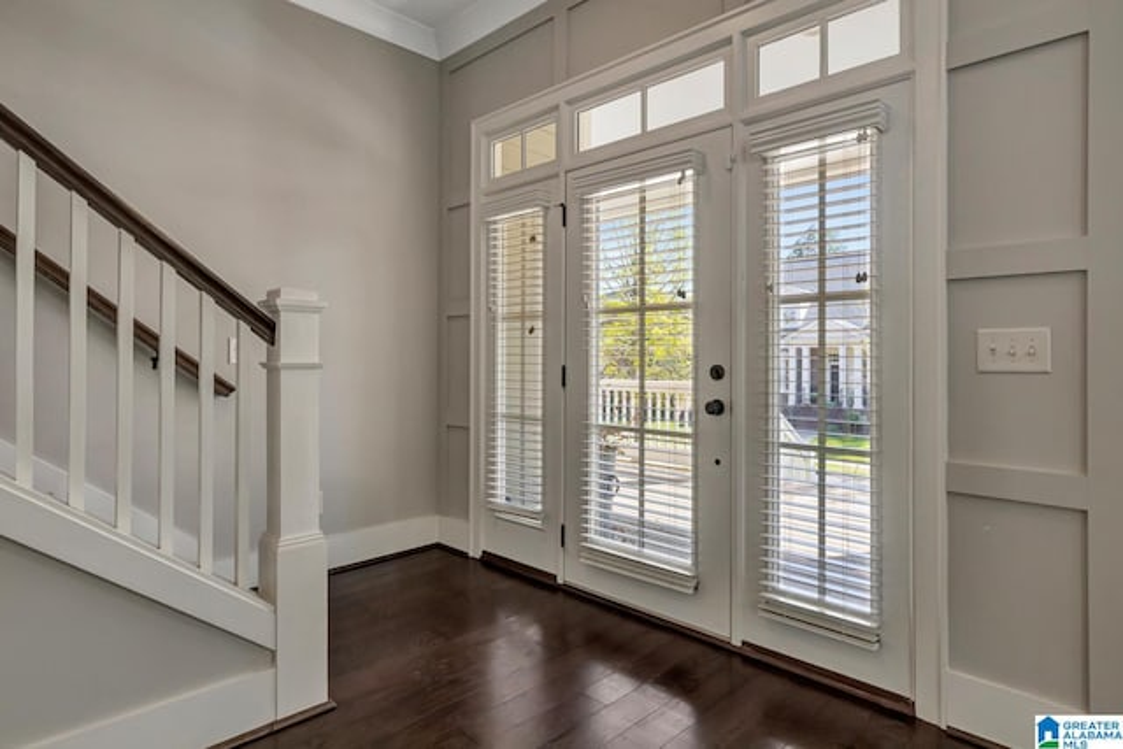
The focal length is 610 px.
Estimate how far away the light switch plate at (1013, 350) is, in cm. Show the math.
Edge pixels: (976, 350), (1051, 350)
Actual size ≈ 22.4 cm
Apparent size = 1051 - 976 = 75 px
Distance = focal length × actual size / apparent size = 610 × 22.4 / 75 = 182.2 cm
